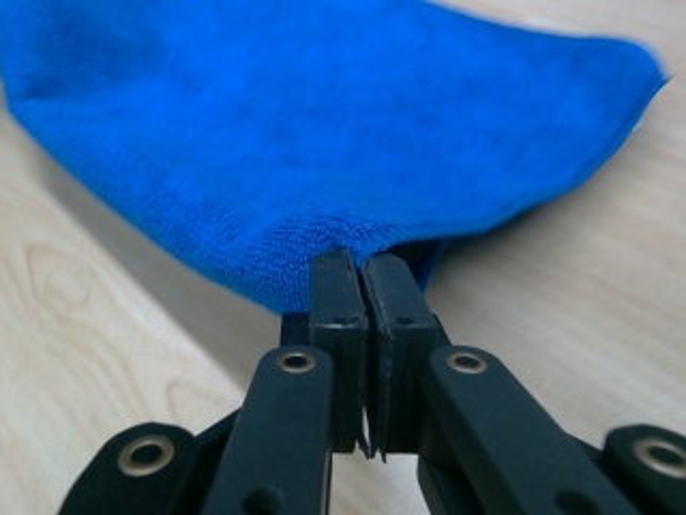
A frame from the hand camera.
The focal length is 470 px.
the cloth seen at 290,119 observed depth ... 0.225 meters.
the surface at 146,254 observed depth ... 0.189 meters.
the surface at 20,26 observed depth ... 0.205 meters.
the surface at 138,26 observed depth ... 0.254 meters.
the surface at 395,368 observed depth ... 0.076 meters.
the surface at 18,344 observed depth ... 0.166 meters.
